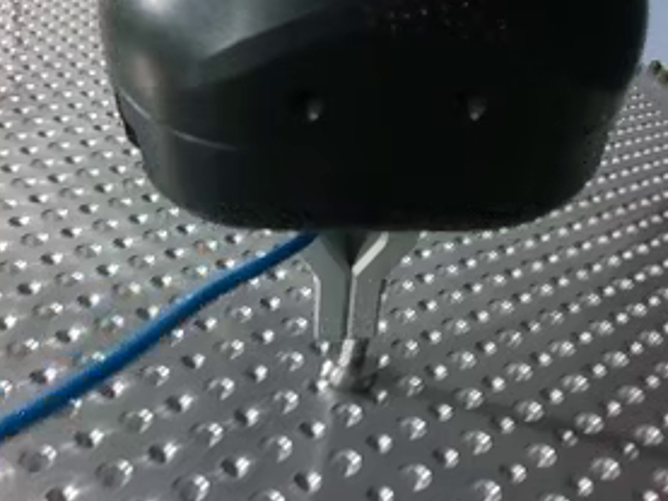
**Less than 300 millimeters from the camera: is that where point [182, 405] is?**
Yes.

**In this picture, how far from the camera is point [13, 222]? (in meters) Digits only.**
0.28

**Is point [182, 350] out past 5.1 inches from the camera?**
Yes.

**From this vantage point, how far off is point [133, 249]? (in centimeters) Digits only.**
28

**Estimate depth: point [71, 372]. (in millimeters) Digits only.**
212

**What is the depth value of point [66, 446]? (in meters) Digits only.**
0.19

